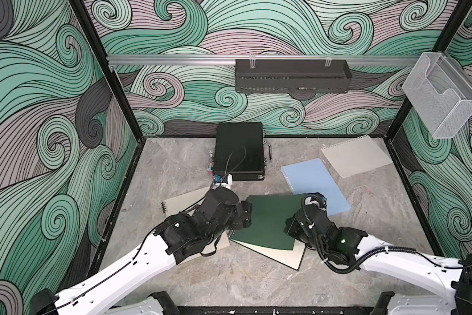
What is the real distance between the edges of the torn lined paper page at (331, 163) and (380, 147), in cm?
25.4
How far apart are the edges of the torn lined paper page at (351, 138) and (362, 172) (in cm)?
18.8
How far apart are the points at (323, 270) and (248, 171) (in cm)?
43.6
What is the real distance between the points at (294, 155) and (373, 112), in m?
0.411
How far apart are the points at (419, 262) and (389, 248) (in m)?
0.057
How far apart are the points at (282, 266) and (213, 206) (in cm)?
45.4
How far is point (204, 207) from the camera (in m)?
0.541
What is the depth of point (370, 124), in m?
1.244
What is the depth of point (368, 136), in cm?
124.6
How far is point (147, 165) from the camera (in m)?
1.133
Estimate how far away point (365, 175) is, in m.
1.098
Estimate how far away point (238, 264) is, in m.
0.863
